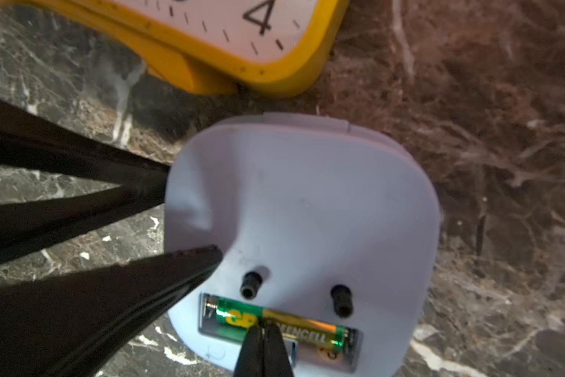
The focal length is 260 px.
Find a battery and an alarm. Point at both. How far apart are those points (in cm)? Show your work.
Battery: pixel (309, 329), depth ~ 9.2 cm
Alarm: pixel (313, 211), depth ~ 7.9 cm
Gap across the image ~ 4.0 cm
Depth gap = 9.2 - 7.9 = 1.3 cm
Distance = sqrt(gap across the image**2 + depth gap**2) = sqrt(4.0**2 + 1.3**2) = 4.2 cm
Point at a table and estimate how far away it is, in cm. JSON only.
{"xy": [492, 70], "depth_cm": 9.5}
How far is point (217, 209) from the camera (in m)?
0.086
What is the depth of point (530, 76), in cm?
9.3
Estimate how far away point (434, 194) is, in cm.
7.2
